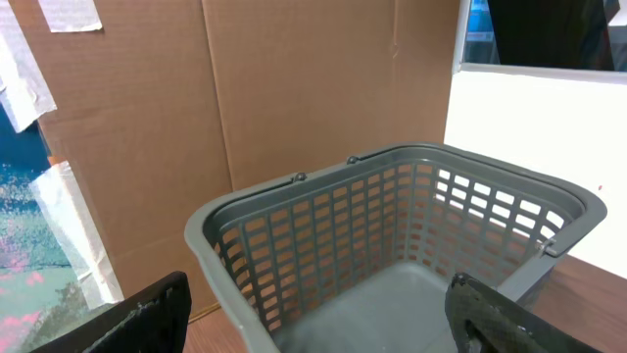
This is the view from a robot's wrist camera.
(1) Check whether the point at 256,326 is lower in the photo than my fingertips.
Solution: yes
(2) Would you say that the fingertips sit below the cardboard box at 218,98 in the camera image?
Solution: yes
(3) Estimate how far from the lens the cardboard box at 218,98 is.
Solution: about 46.5 cm
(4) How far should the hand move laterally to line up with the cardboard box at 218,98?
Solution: 14.2 cm to the left
